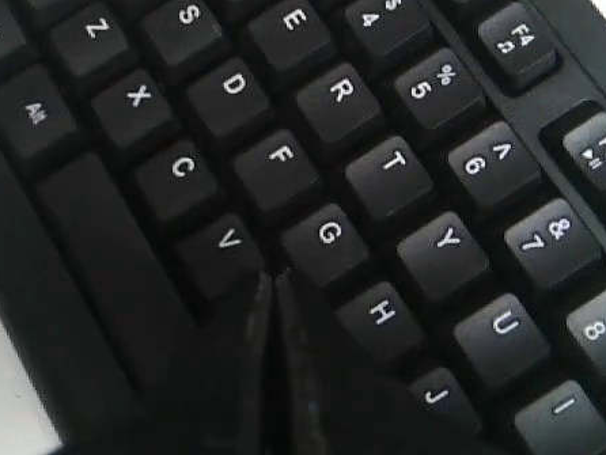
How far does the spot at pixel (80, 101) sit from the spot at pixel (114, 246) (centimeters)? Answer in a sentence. Measured in 3D, the distance from the spot at pixel (114, 246) to the spot at pixel (80, 101) is 3.4 centimeters.
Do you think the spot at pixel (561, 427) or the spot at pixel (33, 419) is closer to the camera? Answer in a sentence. Of the two, the spot at pixel (561, 427) and the spot at pixel (33, 419), the one nearest the camera is the spot at pixel (561, 427).
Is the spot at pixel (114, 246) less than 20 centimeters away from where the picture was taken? Yes
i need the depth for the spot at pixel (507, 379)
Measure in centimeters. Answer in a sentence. The spot at pixel (507, 379) lies at roughly 13.5 centimeters from the camera.
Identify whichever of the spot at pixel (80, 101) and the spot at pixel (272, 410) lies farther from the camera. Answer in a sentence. Between the spot at pixel (80, 101) and the spot at pixel (272, 410), the one lying at greater depth is the spot at pixel (80, 101).
